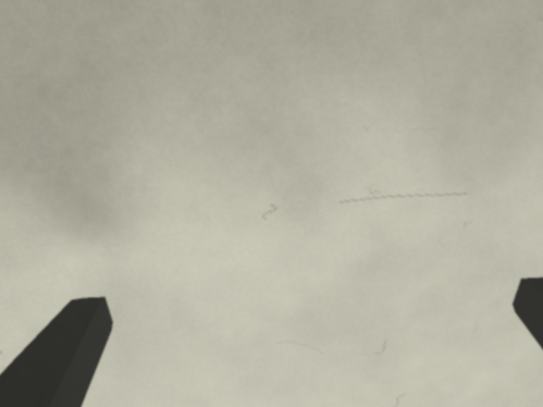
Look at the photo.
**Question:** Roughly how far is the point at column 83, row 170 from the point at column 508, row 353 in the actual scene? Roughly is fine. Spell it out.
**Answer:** one hundred sixty-nine millimetres

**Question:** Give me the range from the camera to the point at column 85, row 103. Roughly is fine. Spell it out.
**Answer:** ninety-six millimetres

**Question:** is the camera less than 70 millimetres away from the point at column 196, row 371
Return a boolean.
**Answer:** false

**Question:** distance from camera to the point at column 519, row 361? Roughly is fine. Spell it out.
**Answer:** one hundred sixty-six millimetres

